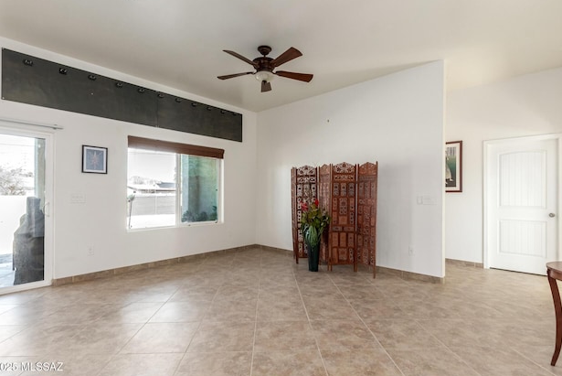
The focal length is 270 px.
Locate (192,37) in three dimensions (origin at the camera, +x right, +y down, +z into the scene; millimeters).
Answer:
(-1084, -1826, 3270)

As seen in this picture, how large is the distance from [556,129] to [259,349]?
5.19 m

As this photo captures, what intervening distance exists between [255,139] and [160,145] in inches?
91.5

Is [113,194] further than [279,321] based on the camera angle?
Yes

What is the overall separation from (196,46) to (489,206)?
5272 millimetres

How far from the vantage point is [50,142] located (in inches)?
141

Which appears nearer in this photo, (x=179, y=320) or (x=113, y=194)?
(x=179, y=320)

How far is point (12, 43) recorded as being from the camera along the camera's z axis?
3294mm

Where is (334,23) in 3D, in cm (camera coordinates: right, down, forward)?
(58, -183, 300)

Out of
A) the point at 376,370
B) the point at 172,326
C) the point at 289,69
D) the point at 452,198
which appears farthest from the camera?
the point at 452,198

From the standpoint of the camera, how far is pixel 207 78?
14.5ft

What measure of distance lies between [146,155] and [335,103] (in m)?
3.50

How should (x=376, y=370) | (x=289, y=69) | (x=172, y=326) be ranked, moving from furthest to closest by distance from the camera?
(x=289, y=69) > (x=172, y=326) > (x=376, y=370)

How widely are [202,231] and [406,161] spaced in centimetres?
388

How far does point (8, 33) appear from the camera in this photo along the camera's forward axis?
10.4ft

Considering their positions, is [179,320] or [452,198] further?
[452,198]

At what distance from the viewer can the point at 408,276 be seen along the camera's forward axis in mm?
4106

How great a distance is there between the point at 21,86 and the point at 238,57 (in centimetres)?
285

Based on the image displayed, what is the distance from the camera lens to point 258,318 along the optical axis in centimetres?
272

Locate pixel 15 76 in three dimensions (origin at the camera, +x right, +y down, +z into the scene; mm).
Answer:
(-3318, -1394, 3318)

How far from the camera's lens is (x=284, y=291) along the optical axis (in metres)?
3.51

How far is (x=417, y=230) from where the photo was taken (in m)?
4.09

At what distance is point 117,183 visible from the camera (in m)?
4.18
